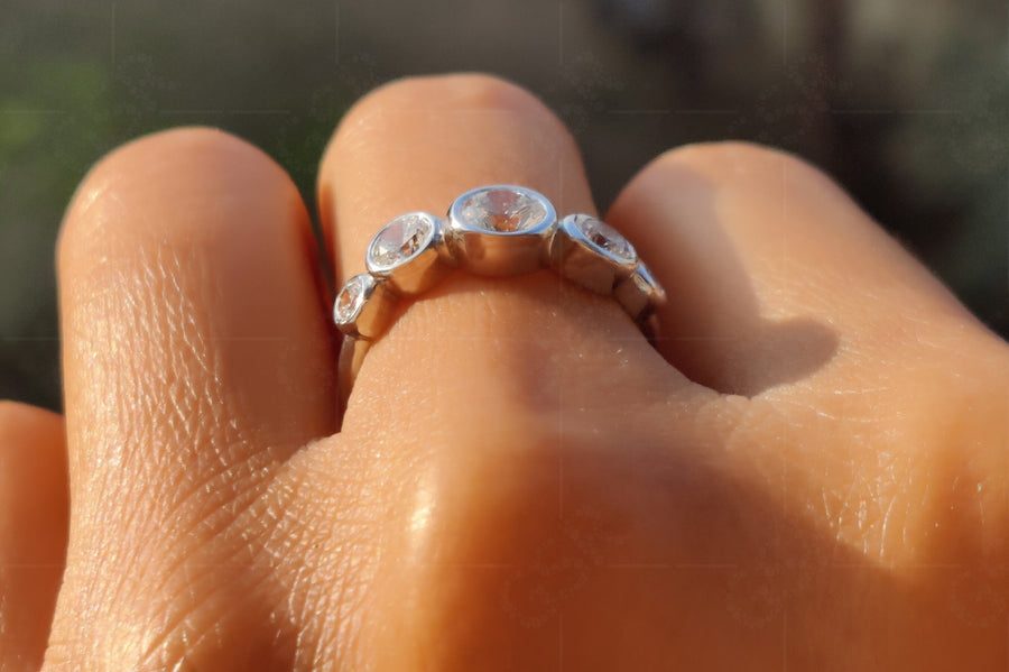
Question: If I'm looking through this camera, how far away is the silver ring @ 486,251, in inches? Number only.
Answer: 3.8

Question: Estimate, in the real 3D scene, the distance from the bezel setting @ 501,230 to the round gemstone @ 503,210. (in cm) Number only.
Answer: 0.2

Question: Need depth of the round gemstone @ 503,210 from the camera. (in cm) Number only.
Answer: 9.8

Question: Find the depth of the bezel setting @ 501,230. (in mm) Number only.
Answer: 96

